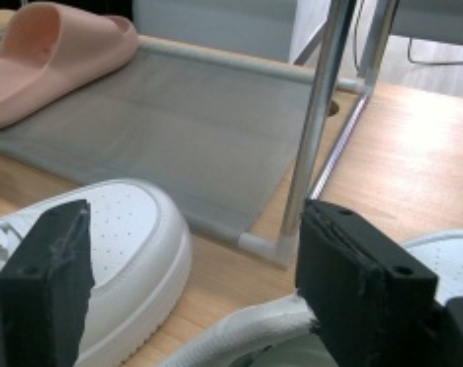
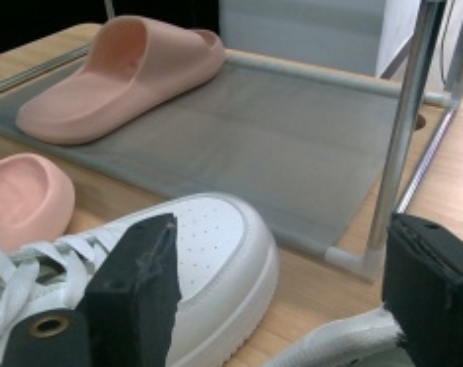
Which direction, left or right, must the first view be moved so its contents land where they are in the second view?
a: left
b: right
b

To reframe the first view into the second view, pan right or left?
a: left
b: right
a

